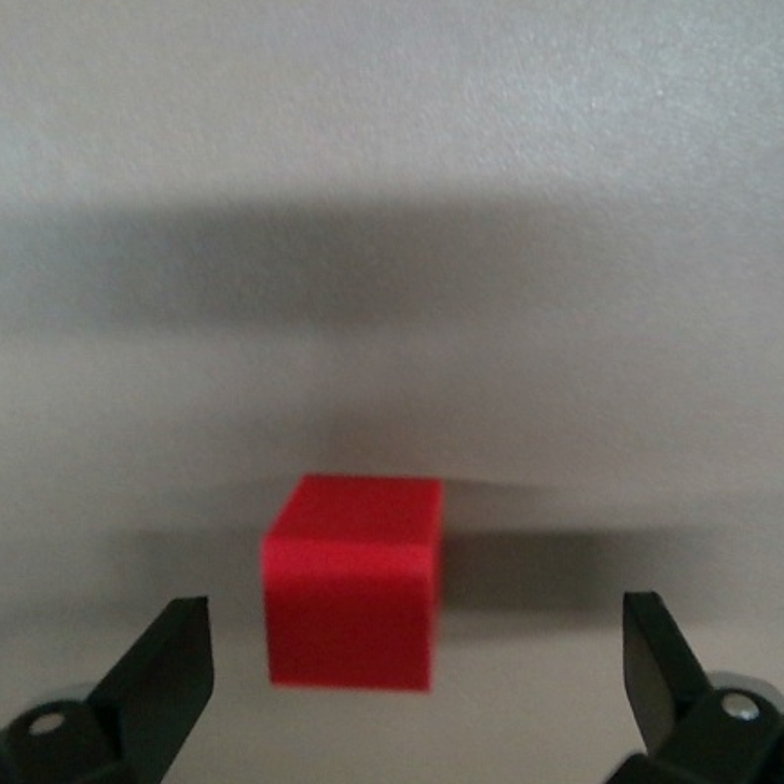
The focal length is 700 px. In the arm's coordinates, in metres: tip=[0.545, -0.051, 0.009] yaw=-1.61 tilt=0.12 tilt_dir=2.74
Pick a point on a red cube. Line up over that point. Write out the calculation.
Red cube: at (353, 583)
Going straight down, the gripper lands at: (418, 607)
Offset right in the image ≈ -0.012 m
Offset up in the image ≈ 0.017 m
Image right, in the arm's axes = (cos(yaw), sin(yaw)) = (cos(-1.61), sin(-1.61)) = (-0.039, -0.999)
Image up, in the arm's axes = (-sin(yaw), cos(yaw)) = (0.999, -0.039)
Move = offset right × image right + offset up × image up = -0.012 × (-0.039, -0.999) + 0.017 × (0.999, -0.039) = (0.017, 0.011) m
New position = tip + move = (0.545, -0.051) + (0.017, 0.011) = (0.562, -0.040) m
Distance to move = √(0.017² + 0.011²) = 0.02025 m
Already lined up (within 0.02 m)? 0.02025 ≥ 0.02, so no
